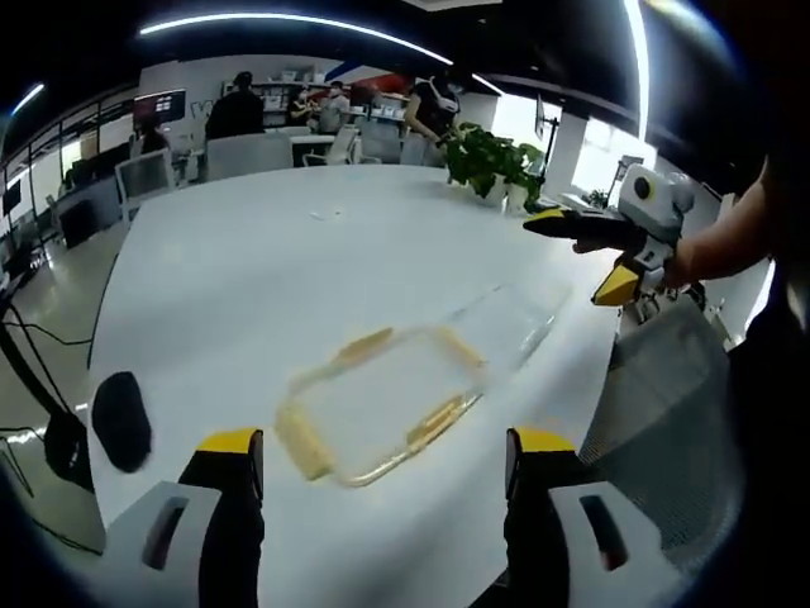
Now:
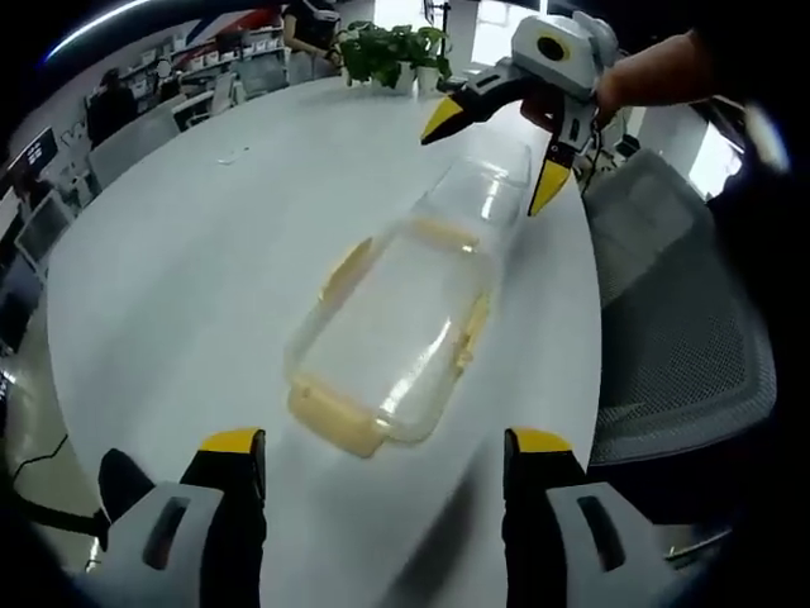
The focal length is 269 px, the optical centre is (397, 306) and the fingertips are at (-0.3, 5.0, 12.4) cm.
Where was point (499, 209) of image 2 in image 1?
[518, 342]
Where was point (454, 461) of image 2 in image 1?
[373, 514]
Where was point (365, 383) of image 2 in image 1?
[336, 430]
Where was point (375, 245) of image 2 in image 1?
[395, 336]
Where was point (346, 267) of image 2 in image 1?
[363, 343]
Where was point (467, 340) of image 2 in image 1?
[426, 433]
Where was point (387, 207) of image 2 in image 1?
[426, 308]
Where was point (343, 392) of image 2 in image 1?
[317, 428]
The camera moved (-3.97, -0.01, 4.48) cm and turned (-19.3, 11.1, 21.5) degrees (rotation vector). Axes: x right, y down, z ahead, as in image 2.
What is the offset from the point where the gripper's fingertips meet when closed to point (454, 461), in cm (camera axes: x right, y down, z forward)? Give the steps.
Match in image 1: (373, 514)
Lens distortion: large, but it mostly cancels out here
Corrected for the turn = (373, 514) rotated by (19.3, -11.1, -21.5) degrees = (380, 402)
Parallax in x = 380 - 454 = -74 px
Pixels from centre = 380 - 397 = -17 px
Depth = (focal length × move right - pixels from centre × move ahead) / parallax = (269 × (-3.97) - (-17) × 4.48) / (-74) = (-1067.93 - (-76.16)) / (-74) = -991.77 / (-74) = 13.4 cm
Right of the camera ≈ 3.3 cm
Down from the camera ≈ 8.9 cm
Offset = (right, down, depth) - fingertips = (3.3, 8.9, 13.4) - (-0.3, 5.0, 12.4) = (3.6, 3.9, 1.0) cm
If I closed now, would that point be between the fingertips? no
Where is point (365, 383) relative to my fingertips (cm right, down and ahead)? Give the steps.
Match in image 1: (336, 430)
Lens distortion: small
Corrected for the turn = (336, 430) rotated by (19.3, -11.1, -21.5) degrees = (320, 358)
Parallax in x = 320 - 365 = -45 px
Pixels from centre = 320 - 397 = -77 px
Depth = (focal length × move right - pixels from centre × move ahead) / parallax = (269 × (-3.97) - (-77) × 4.48) / (-45) = (-1067.93 - (-344.96)) / (-45) = -722.97 / (-45) = 16.1 cm
Right of the camera = (x - centre x) × depth / focal length = (365 - 397) × 16.1 / 269 = -1.9 cm
Down from the camera = (y - centre y) × depth / focal length = (383 - 306) × 16.1 / 269 = 4.6 cm
Offset = (right, down, depth) - fingertips = (-1.9, 4.6, 16.1) - (-0.3, 5.0, 12.4) = (-1.6, -0.4, 3.7) cm
If I closed now, would that point be between the fingertips? no
